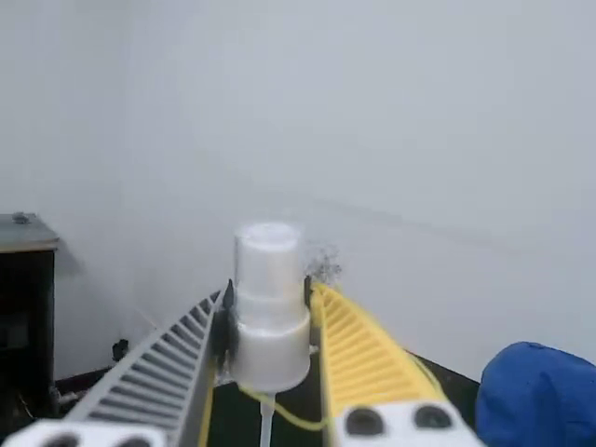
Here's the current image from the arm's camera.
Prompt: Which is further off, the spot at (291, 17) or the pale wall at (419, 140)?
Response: the spot at (291, 17)

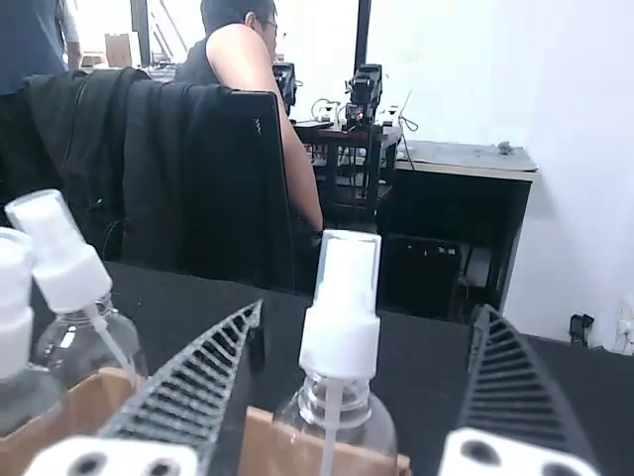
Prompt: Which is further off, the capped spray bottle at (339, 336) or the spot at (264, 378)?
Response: the spot at (264, 378)

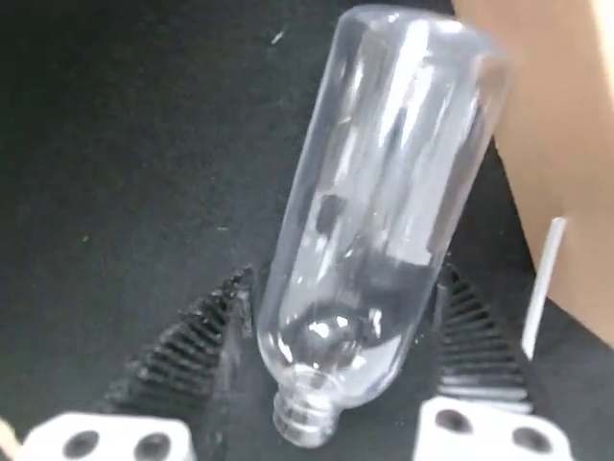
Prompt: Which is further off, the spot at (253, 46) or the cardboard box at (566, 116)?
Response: the spot at (253, 46)

